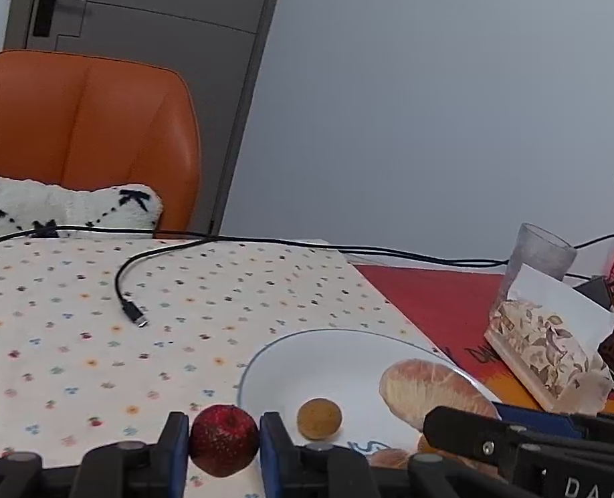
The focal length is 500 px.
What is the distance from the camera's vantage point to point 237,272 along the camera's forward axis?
49.1 cm

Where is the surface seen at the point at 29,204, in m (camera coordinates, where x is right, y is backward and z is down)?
(-0.411, -0.664, -0.076)

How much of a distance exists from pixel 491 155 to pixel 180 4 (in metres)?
1.138

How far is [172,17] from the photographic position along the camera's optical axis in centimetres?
151.5

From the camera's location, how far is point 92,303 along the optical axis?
0.364 meters

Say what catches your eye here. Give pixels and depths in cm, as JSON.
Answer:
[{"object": "small brown fruit", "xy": [320, 418], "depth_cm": 28.2}, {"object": "orange chair", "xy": [65, 141], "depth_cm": 77.3}, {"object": "red strawberry", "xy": [224, 440], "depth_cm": 13.4}, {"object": "white plate", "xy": [340, 358], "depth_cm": 34.8}]

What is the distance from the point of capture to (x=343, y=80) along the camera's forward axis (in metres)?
1.377

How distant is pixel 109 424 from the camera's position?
0.256 meters

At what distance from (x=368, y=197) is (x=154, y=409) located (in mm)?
1072

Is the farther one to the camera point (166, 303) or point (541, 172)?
point (541, 172)

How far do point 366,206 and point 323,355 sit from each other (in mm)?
986

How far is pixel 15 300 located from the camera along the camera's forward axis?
1.087ft

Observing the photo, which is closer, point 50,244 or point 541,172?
point 50,244

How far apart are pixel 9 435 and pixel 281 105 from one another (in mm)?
1541

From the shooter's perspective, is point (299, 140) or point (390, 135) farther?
point (299, 140)

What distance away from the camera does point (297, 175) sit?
5.082ft

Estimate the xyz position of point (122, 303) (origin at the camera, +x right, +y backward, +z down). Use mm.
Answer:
(-143, -368, 42)

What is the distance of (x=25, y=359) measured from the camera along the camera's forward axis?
0.914 ft
